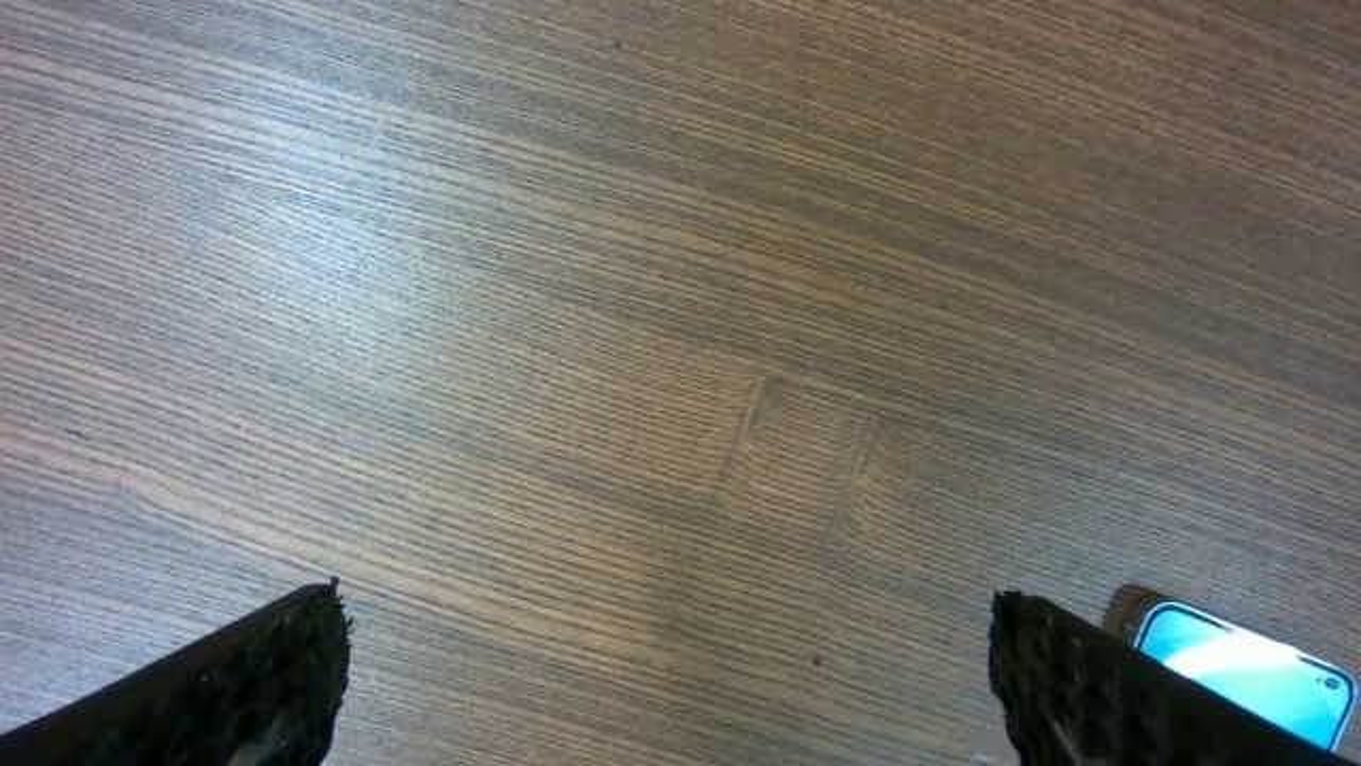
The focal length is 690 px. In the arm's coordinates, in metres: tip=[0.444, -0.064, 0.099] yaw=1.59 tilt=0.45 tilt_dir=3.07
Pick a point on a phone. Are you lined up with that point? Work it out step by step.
Phone: at (1298, 690)
Spot straight below the gripper: (660, 496)
Gap right in the image ≈ 0.197 m
Gap up in the image ≈ -0.059 m
Image right, in the arm's axes = (cos(yaw), sin(yaw)) = (cos(1.59), sin(1.59)) = (-0.019, 1.000)
Image up, in the arm's axes = (-sin(yaw), cos(yaw)) = (-1.000, -0.019)
Move = gap right × image right + gap up × image up = 0.197 × (-0.019, 1.000) + (-0.059) × (-1.000, -0.019) = (0.055, 0.198) m
New position = tip + move = (0.444, -0.064) + (0.055, 0.198) = (0.499, 0.134) m
Length of the move = √(0.055² + 0.198²) = 0.205 m
Lined up (within 0.02 m)? 0.205 ≥ 0.02, so no
